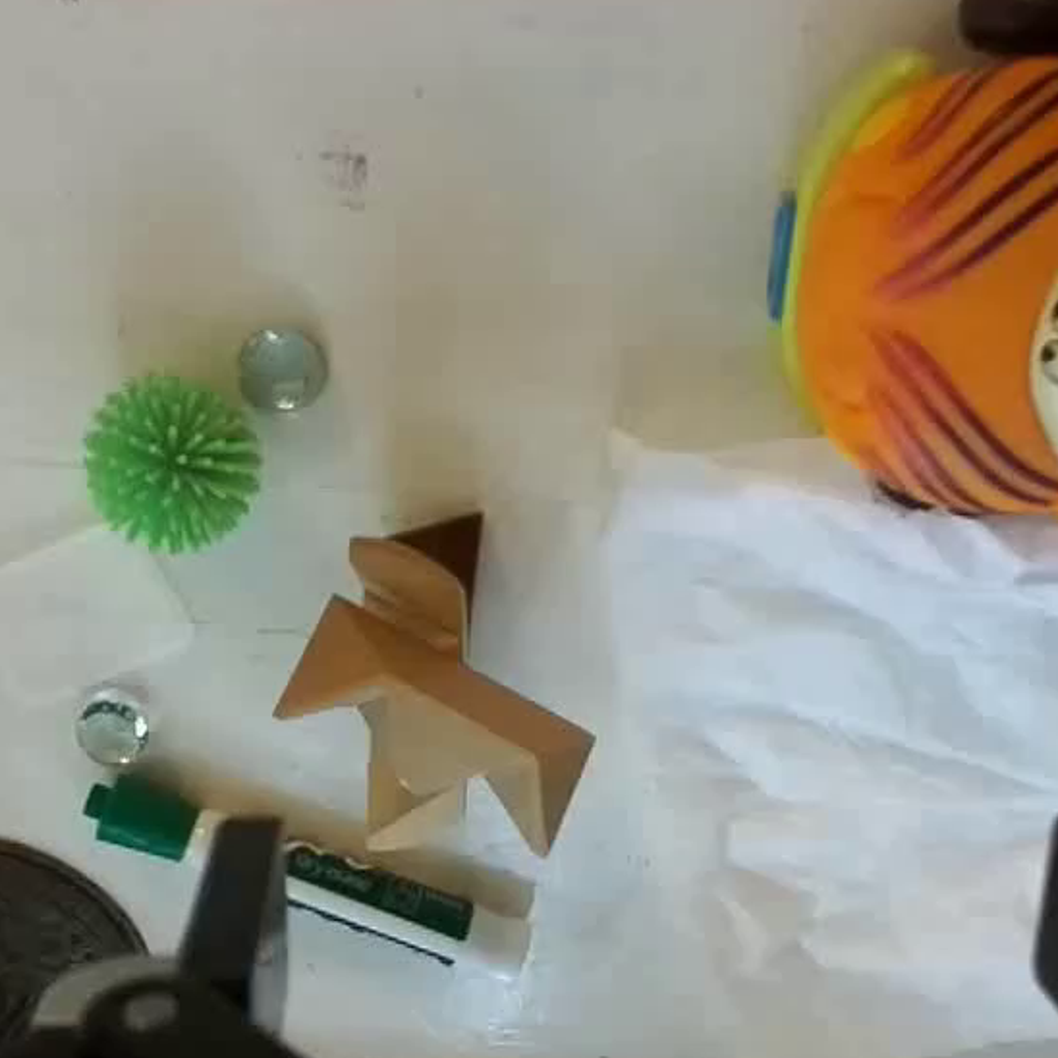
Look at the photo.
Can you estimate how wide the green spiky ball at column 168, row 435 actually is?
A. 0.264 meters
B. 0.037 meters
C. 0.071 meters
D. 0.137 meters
B.
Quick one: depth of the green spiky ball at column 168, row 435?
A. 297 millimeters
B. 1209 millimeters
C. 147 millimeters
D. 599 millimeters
A.
